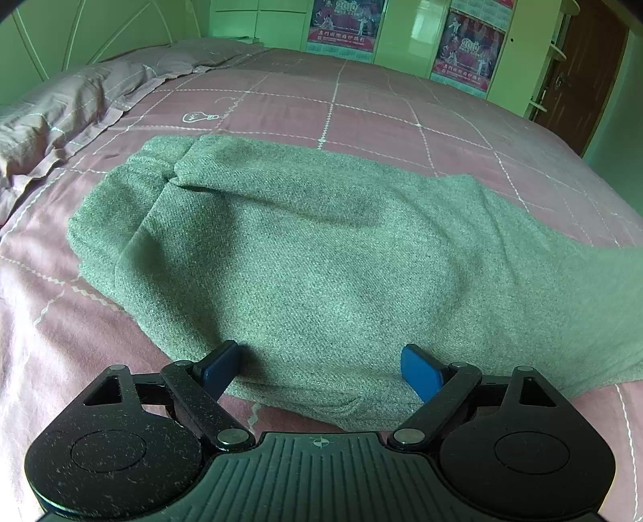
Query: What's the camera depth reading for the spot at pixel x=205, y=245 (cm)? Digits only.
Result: 16
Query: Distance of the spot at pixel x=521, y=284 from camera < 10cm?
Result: nope
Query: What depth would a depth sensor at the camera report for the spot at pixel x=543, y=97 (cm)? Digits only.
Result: 161
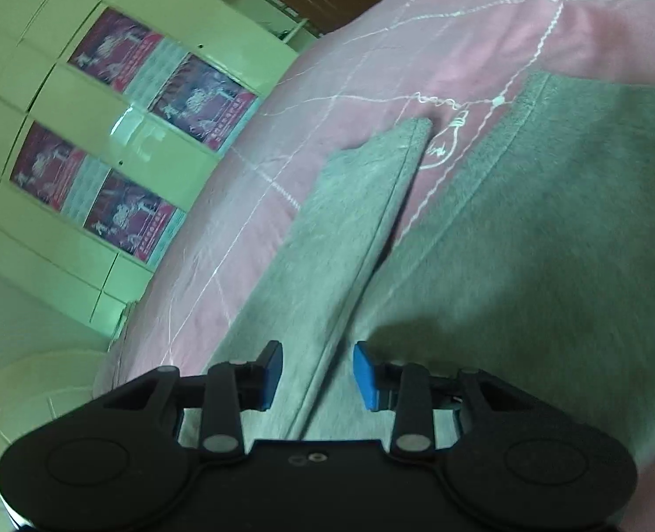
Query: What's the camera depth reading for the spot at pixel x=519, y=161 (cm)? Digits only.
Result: 12
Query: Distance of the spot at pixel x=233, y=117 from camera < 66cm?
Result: nope
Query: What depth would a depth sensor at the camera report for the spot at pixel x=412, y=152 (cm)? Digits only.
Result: 21
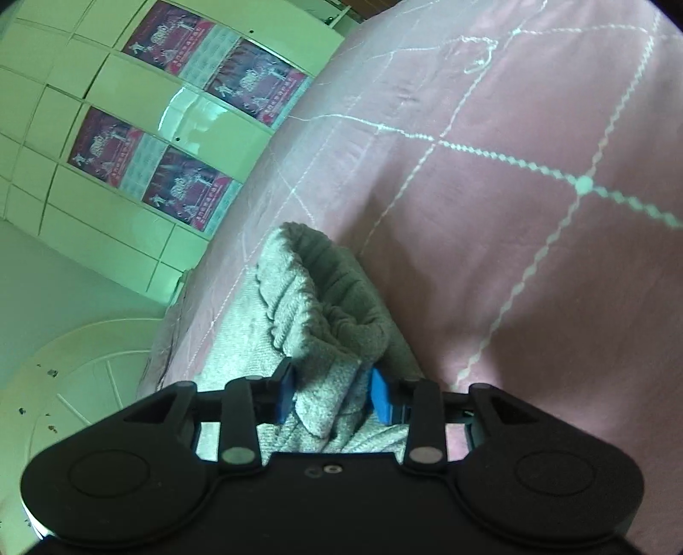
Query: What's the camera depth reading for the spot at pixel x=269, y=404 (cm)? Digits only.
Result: 10
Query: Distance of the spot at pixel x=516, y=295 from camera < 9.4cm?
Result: nope
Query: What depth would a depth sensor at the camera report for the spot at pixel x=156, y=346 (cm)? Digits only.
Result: 126
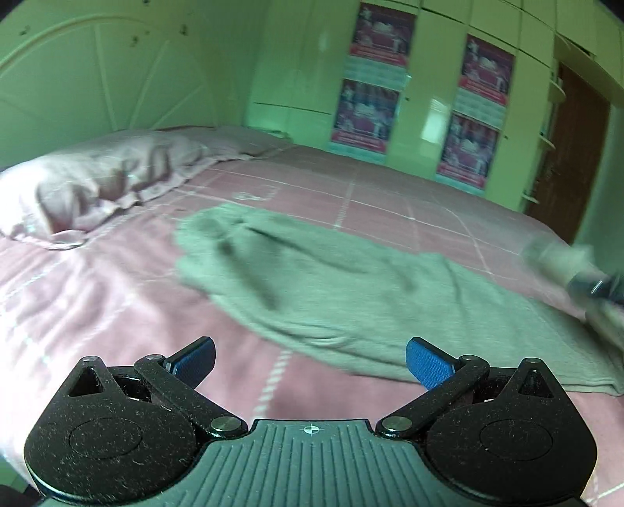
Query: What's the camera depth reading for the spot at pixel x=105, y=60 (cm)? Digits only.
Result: 55
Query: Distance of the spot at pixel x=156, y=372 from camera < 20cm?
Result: yep
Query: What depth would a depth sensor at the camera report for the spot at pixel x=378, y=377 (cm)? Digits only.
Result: 22
